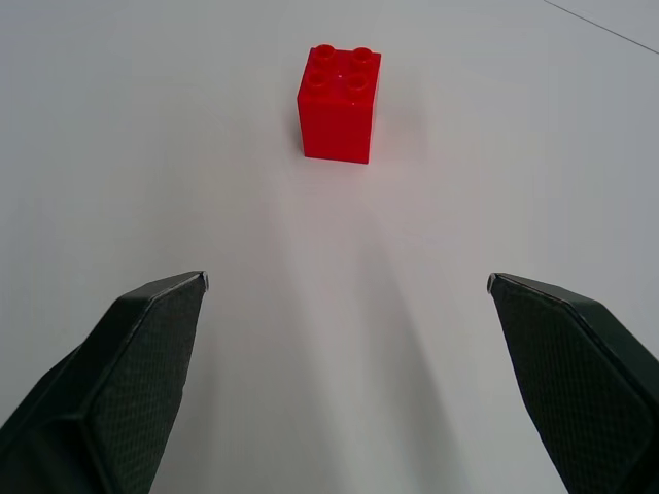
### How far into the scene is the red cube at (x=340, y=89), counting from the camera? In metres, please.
Roughly 0.162 m.

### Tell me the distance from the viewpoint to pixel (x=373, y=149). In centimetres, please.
Roughly 19.2 cm.

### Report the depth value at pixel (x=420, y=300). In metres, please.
Roughly 0.151 m.

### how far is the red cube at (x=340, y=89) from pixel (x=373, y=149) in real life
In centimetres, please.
Roughly 3.8 cm.

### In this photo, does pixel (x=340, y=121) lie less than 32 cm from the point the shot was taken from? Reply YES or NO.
YES.

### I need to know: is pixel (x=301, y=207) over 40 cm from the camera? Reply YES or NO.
NO.

